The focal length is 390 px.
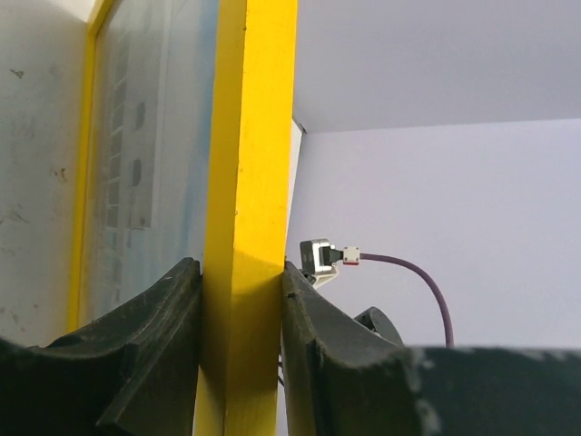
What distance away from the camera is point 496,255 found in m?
0.797

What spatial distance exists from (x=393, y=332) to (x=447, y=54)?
1.643 ft

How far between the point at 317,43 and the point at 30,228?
56.3 centimetres

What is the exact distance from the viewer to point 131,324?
8.1cm

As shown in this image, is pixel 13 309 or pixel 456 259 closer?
pixel 13 309

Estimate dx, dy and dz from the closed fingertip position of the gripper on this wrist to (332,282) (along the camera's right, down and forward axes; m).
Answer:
(0.112, 0.127, 0.743)

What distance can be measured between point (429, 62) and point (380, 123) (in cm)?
23.3

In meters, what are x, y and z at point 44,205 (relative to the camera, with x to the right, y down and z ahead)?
(-0.227, -0.011, 0.342)

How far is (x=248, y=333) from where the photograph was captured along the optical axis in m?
0.113

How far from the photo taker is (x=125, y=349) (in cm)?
6.3

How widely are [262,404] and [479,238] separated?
0.800m

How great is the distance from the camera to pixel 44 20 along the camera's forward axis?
33.4 centimetres

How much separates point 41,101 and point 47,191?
3.21 inches

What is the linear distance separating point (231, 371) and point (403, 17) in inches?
25.62

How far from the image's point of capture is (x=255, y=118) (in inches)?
4.44

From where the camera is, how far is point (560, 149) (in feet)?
2.682

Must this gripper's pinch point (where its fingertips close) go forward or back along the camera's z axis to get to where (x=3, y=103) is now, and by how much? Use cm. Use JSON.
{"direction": "forward", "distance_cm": 15.6}

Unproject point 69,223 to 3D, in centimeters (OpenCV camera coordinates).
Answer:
(-21.8, 0.6, 36.7)

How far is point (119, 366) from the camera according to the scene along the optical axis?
0.056 meters

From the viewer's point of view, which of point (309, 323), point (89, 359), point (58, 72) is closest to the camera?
point (89, 359)

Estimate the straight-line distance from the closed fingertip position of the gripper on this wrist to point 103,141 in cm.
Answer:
23.2

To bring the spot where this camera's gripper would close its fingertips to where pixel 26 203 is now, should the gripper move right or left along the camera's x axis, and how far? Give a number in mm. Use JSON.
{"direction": "left", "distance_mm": 214}

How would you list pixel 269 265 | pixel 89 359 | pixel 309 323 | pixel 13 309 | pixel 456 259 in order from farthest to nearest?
pixel 456 259 > pixel 13 309 > pixel 269 265 > pixel 309 323 > pixel 89 359

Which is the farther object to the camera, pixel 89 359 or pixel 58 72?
pixel 58 72

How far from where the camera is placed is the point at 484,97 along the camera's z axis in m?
0.792

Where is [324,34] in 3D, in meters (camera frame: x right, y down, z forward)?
(0.057, -0.314, 0.680)
